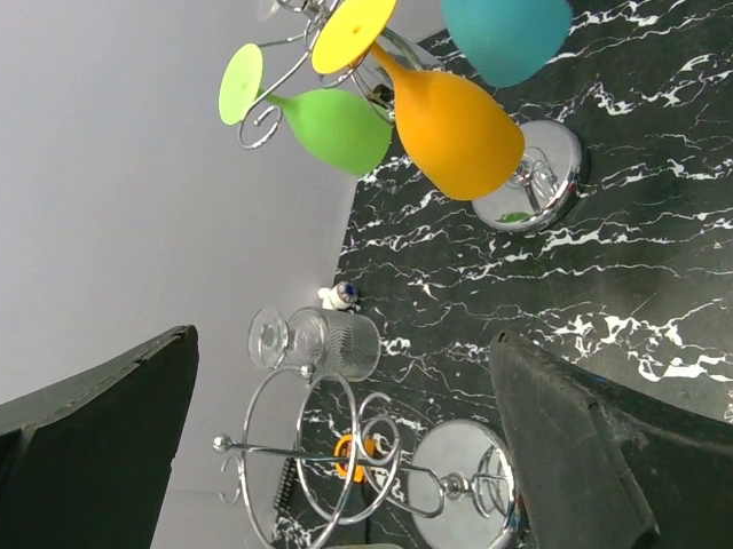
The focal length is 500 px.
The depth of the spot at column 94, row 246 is 23.9 inches.
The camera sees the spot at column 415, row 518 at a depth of 21.7 inches.
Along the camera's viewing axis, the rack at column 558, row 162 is 22.2 inches out.
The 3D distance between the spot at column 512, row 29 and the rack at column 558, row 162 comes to 8.8 inches.
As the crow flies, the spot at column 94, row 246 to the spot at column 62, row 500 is 24.0 inches.
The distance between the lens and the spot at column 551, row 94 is 24.7 inches.
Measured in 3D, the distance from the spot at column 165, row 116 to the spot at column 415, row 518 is 23.8 inches.
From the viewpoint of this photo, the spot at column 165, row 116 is 26.4 inches away.
